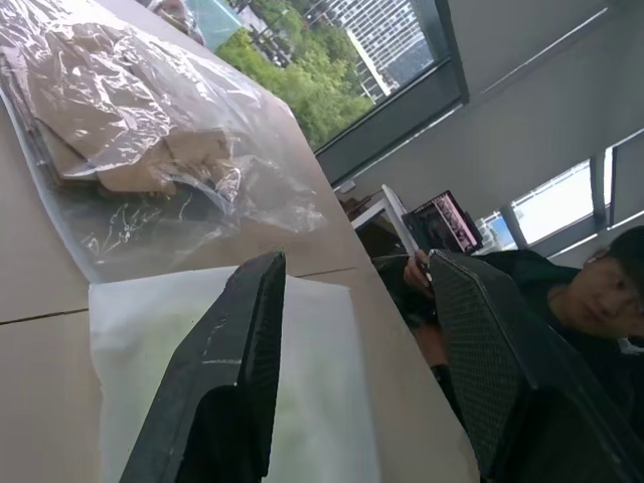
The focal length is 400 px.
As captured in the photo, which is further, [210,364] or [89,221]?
[89,221]

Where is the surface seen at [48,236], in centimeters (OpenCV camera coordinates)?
(-15.0, -0.4, 21.7)

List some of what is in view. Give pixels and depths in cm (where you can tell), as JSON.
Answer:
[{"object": "bag", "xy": [312, 341]}, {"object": "person", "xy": [594, 291], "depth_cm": 86.8}]

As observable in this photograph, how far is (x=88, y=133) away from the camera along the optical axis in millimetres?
250

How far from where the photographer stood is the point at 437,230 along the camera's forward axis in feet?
3.502

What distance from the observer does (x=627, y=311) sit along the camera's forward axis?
83.7 centimetres

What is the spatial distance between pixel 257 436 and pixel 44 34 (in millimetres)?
315

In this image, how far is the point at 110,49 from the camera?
0.991 ft

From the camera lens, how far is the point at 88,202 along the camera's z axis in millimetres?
242

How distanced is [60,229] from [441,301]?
22.0 cm

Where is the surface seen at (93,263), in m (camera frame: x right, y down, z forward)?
(-0.134, 0.011, 0.231)

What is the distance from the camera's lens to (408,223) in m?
1.055

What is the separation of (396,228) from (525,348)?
1.014 m

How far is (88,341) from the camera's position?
206 mm

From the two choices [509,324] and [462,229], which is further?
[462,229]

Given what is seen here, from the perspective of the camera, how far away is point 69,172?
0.776ft

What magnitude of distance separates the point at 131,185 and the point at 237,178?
0.130m

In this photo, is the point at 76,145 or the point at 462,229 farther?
the point at 462,229
